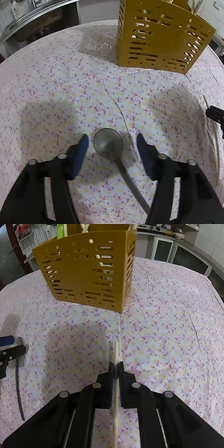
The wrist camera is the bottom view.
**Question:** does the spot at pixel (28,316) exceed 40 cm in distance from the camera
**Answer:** No

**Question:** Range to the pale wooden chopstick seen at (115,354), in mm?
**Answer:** About 140 mm

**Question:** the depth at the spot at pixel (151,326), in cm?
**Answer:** About 16 cm

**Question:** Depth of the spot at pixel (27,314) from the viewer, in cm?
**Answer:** About 19 cm

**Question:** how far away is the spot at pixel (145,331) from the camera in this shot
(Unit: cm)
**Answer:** About 16 cm

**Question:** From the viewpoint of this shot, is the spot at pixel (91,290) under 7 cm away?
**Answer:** No

